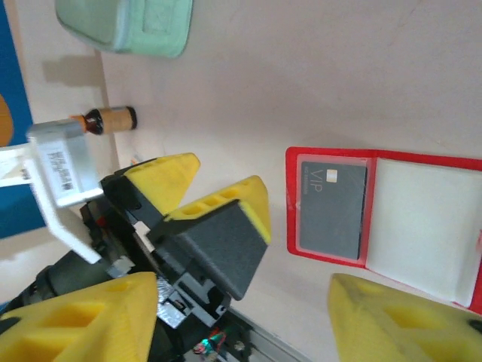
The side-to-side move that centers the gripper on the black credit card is eight centimetres right.
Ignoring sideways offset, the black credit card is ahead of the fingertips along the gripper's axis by fifteen centimetres.
